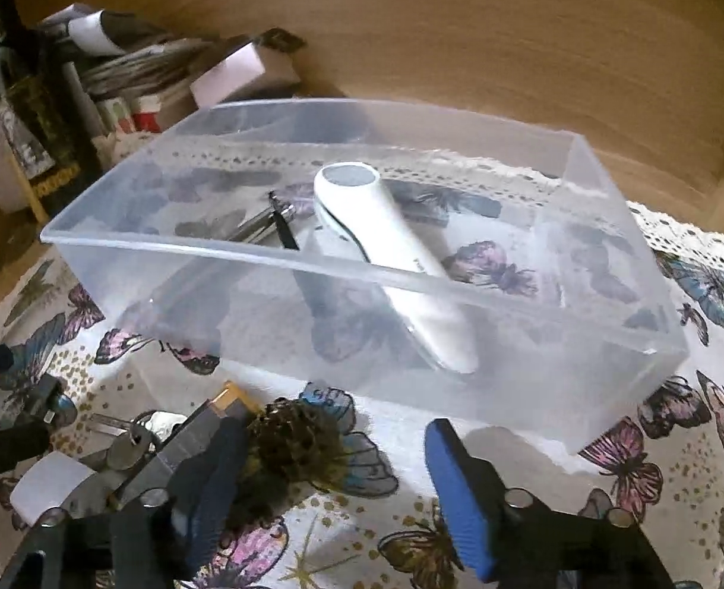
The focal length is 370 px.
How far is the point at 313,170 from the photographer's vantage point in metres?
0.278

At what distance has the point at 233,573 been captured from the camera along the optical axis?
96 mm

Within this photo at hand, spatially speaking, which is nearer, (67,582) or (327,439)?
(67,582)

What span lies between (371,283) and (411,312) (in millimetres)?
14

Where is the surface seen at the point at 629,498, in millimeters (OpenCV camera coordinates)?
(118, 82, 108)

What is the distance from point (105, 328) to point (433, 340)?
0.586ft

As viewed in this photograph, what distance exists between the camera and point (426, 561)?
10.1 cm

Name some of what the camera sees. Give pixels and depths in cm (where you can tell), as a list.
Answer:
- pine cone [296,449]: 12.3 cm
- pen [261,223]: 21.1 cm
- clear plastic box [611,359]
- wooden wall [462,32]

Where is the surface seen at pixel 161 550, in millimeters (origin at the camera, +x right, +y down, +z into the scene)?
(-39, 50, 51)

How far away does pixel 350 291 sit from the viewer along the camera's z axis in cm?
9.9

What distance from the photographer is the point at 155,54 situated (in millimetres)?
215

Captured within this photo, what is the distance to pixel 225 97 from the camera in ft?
0.855

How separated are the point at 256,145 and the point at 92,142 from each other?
0.167 m

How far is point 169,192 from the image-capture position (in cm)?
21.2

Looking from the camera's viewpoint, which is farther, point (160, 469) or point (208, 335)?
point (208, 335)

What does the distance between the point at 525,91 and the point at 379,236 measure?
22.1 cm

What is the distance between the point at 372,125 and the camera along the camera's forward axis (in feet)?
0.732

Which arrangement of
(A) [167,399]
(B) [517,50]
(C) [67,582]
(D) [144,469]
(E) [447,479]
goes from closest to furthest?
1. (C) [67,582]
2. (E) [447,479]
3. (D) [144,469]
4. (A) [167,399]
5. (B) [517,50]
